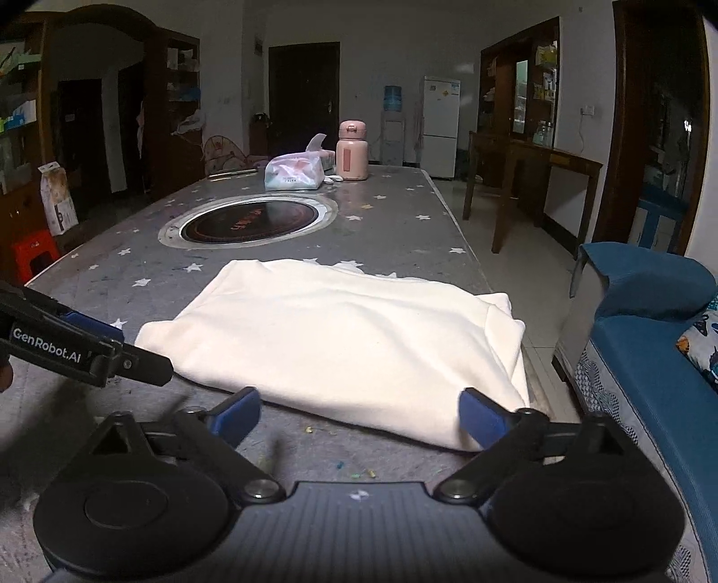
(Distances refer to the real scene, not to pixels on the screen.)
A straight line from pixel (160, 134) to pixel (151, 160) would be 32 centimeters long.
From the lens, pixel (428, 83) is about 354 centimeters away.
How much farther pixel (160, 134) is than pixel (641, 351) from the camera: 219 centimeters.
